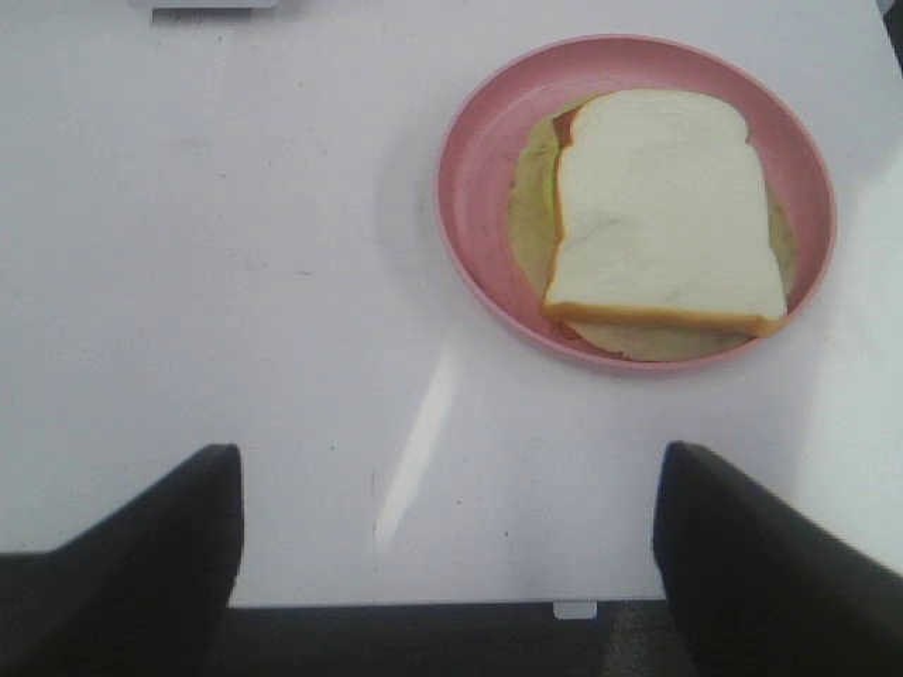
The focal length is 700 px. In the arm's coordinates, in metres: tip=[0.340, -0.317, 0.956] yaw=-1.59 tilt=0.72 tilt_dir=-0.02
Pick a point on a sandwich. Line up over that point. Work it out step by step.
Sandwich: pixel (662, 212)
Going straight down, the gripper lands at: (439, 545)
Error right in the image ≈ 0.106 m
Error up in the image ≈ 0.150 m
Image right, in the arm's axes = (cos(yaw), sin(yaw)) = (cos(-1.59), sin(-1.59)) = (-0.019, -1.000)
Image up, in the arm's axes = (-sin(yaw), cos(yaw)) = (1.000, -0.019)
Move = error right · image right + error up · image up = 0.106 · (-0.019, -1.000) + 0.150 · (1.000, -0.019) = (0.148, -0.109) m
Goal = tip + move = (0.340, -0.317) + (0.148, -0.109) = (0.488, -0.426) m
Distance to move = √(0.148² + (-0.109)²) = 0.184 m
Lined up before the move (within 0.02 m)? 0.184 ≥ 0.02, so no
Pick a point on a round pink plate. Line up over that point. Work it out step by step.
Round pink plate: pixel (480, 185)
Going straight down, the gripper lands at: (439, 545)
Error right in the image ≈ 0.022 m
Error up in the image ≈ 0.193 m
Image right, in the arm's axes = (cos(yaw), sin(yaw)) = (cos(-1.59), sin(-1.59)) = (-0.019, -1.000)
Image up, in the arm's axes = (-sin(yaw), cos(yaw)) = (1.000, -0.019)
Move = error right · image right + error up · image up = 0.022 · (-0.019, -1.000) + 0.193 · (1.000, -0.019) = (0.193, -0.026) m
Goal = tip + move = (0.340, -0.317) + (0.193, -0.026) = (0.533, -0.343) m
Distance to move = √(0.193² + (-0.026)²) = 0.195 m
Lined up before the move (within 0.02 m)? 0.195 ≥ 0.02, so no
